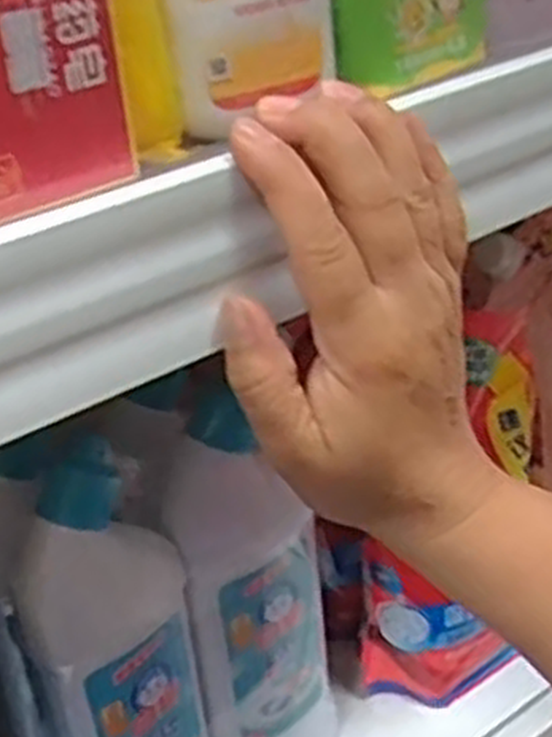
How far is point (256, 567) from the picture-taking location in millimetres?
497

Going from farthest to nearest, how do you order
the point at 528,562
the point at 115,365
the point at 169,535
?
the point at 169,535 → the point at 528,562 → the point at 115,365

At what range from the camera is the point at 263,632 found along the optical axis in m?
0.506

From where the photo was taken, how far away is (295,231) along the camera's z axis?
31.2cm

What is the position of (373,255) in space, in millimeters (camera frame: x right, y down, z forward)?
(31, -36, 326)

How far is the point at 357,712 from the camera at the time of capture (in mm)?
595

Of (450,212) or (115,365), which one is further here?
(450,212)

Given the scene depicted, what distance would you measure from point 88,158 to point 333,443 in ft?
0.390

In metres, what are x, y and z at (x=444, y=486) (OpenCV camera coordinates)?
(0.057, 0.040, 0.351)

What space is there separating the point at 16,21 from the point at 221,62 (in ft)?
0.257

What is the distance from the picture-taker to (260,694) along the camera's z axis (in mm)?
518

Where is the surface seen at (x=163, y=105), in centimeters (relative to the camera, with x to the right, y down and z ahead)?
(-3.8, -8.7, 33.1)

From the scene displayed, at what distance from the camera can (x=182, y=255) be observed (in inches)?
12.54

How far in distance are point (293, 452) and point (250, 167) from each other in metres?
0.093

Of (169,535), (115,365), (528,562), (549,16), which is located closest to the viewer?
(115,365)

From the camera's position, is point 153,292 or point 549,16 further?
point 549,16

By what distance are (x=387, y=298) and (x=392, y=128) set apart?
56mm

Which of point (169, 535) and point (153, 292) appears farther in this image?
point (169, 535)

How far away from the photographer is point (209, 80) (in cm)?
33.4

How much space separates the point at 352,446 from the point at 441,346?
0.047 m

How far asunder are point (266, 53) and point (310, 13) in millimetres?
21

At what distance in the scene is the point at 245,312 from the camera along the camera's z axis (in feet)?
1.046

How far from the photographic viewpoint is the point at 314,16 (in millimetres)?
340
